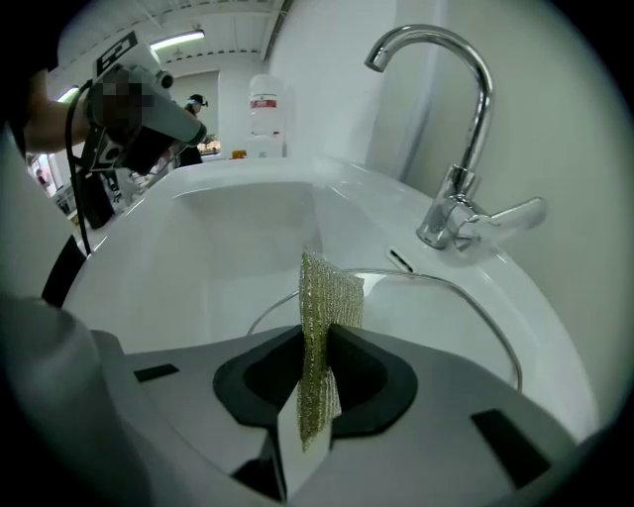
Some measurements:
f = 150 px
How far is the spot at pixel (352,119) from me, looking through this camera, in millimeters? About 332 millimeters
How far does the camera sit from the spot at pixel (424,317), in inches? About 5.9 inches
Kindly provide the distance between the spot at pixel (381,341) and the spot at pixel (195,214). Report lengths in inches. About 15.2 inches
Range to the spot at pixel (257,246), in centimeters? About 32.3 centimeters
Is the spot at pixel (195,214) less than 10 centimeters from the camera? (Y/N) N
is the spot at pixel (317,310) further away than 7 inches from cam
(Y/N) N
